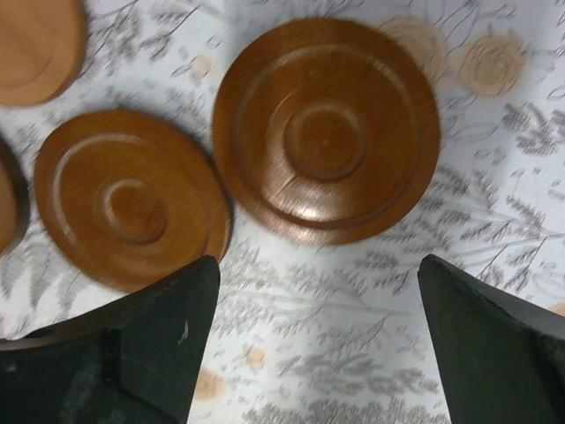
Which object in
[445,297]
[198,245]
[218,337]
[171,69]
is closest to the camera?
[445,297]

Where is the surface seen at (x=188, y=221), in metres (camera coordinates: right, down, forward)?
(-0.050, 0.005, 0.213)

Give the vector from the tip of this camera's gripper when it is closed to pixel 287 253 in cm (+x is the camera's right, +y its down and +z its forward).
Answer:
(-1.1, 0.4, 7.2)

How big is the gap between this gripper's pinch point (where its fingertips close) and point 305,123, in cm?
7.3

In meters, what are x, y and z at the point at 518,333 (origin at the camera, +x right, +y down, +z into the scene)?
(0.046, 0.024, 0.070)

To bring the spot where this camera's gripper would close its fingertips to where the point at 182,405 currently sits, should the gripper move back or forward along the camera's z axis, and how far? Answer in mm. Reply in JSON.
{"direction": "back", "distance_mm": 36}

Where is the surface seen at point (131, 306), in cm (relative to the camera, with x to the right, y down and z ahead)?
(-3.6, 2.3, 9.6)

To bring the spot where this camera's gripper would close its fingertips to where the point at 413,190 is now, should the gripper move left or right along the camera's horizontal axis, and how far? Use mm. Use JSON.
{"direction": "right", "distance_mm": 51}

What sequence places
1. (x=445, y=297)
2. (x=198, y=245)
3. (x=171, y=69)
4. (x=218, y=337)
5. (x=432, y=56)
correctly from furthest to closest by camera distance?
1. (x=218, y=337)
2. (x=198, y=245)
3. (x=171, y=69)
4. (x=432, y=56)
5. (x=445, y=297)

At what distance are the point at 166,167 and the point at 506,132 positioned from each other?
0.171m

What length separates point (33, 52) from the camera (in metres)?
0.196

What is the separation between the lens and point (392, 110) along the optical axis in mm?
174

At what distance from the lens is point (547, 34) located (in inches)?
6.20

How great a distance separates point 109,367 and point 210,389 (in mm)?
216

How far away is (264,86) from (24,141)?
0.140 metres

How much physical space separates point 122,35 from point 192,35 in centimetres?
3.5

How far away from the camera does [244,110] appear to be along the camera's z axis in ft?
0.602

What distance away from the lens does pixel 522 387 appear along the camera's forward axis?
68 millimetres

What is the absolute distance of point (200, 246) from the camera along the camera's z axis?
0.216 metres

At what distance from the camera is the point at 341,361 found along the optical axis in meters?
0.243

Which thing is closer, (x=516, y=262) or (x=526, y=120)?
(x=526, y=120)

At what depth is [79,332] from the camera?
0.256ft

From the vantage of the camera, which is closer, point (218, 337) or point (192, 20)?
point (192, 20)

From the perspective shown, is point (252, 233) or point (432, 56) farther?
point (252, 233)

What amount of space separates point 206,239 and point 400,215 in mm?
105

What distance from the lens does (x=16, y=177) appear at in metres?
0.226

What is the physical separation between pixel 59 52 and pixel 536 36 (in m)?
0.221
